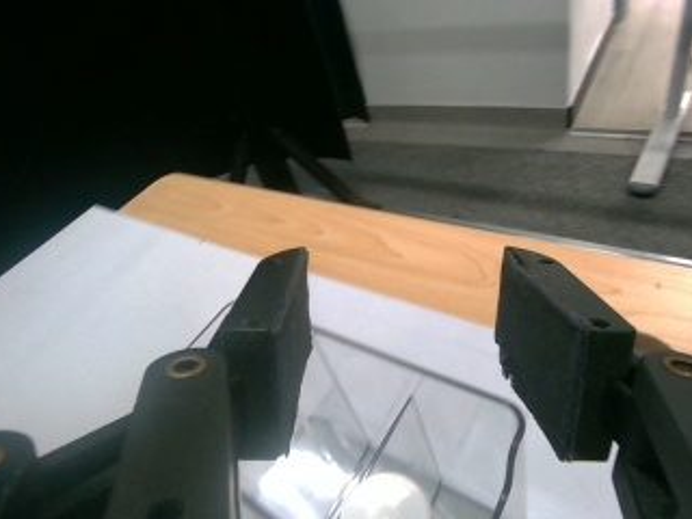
Query: What's the distance between the surface at (455, 210) and the surface at (355, 260) (feet)? No need to be exact.
Result: 3
Query: Does the camera see the surface at (355, 260) from a shorter distance than the surface at (455, 210)? (yes/no)
Result: Yes.
Query: What's the depth to the surface at (548, 78) (feet)? No need to be exact.
Result: 5
